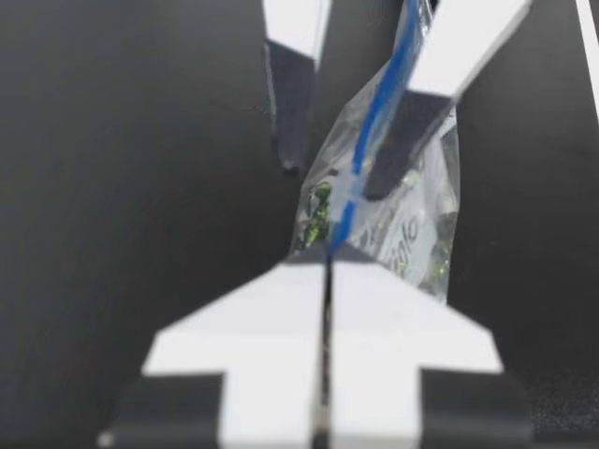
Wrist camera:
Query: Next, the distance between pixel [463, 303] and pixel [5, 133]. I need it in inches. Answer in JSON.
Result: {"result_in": 9.9}
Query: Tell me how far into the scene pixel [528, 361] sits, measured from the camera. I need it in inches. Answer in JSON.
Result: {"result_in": 10.7}
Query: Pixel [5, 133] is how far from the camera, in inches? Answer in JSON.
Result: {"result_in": 12.3}
